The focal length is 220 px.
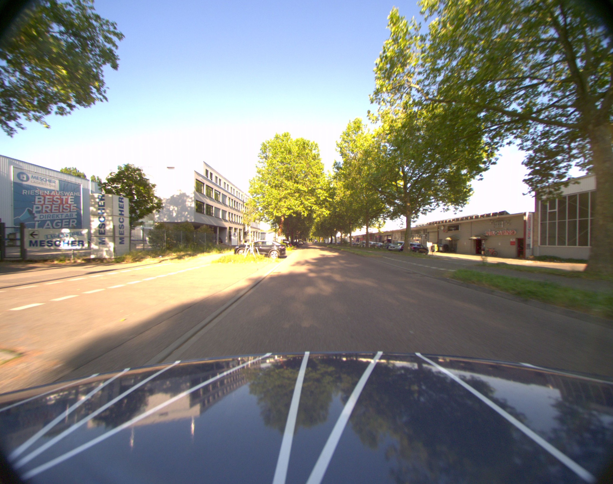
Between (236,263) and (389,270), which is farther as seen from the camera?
(236,263)

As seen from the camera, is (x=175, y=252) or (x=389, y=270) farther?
(x=175, y=252)

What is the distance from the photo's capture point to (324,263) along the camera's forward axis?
1233cm

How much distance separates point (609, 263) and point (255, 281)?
1258 centimetres

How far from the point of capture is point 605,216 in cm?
749

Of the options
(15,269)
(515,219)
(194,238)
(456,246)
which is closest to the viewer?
(15,269)

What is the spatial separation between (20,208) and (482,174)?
181 ft

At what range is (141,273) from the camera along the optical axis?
35.4 feet

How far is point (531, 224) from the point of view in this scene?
23.9 meters

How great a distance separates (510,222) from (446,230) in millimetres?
12269

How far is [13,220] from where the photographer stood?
29.4 metres

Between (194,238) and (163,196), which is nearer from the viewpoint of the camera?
(194,238)

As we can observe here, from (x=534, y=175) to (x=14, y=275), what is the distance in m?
26.0

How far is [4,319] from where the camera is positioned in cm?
453

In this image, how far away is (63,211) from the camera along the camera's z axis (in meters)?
35.4

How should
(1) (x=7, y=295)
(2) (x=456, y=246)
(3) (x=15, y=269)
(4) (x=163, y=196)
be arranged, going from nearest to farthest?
(1) (x=7, y=295), (3) (x=15, y=269), (4) (x=163, y=196), (2) (x=456, y=246)

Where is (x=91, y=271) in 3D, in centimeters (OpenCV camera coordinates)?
(-1107, 138, 1104)

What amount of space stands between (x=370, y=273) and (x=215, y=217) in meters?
38.2

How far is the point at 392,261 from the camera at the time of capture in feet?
44.1

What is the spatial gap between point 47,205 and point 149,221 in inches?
561

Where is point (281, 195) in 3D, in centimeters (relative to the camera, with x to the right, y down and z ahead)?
(-339, -616, 2734)

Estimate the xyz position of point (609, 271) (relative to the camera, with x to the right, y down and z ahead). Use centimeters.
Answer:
(934, 84, 667)

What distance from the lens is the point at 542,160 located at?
36.8ft
